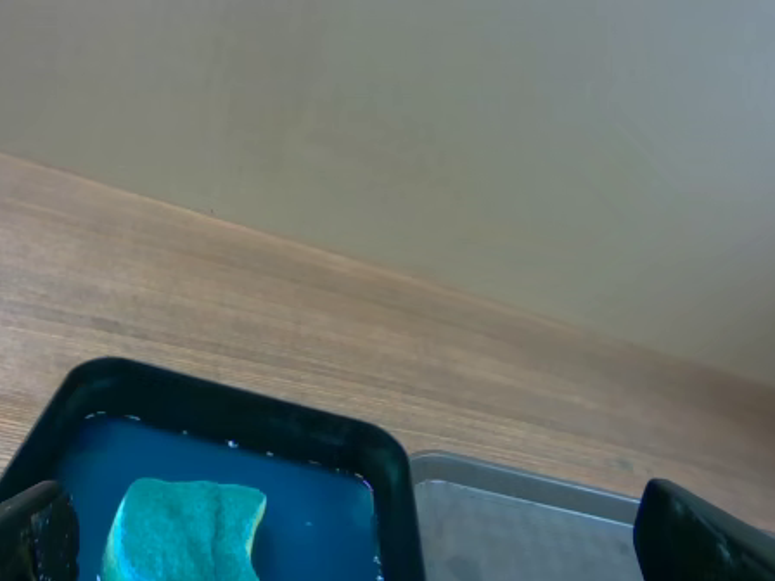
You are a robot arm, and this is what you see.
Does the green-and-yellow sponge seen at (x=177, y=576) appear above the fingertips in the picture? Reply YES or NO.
NO.
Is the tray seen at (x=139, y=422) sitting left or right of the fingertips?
Left.
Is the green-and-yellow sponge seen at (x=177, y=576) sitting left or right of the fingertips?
Left.
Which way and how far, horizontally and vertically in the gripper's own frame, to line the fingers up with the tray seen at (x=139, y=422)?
Left by 4.8 in / down by 4.8 in.
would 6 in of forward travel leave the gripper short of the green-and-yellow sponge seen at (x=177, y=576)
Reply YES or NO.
NO.
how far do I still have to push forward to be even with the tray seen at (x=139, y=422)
7.2 in.
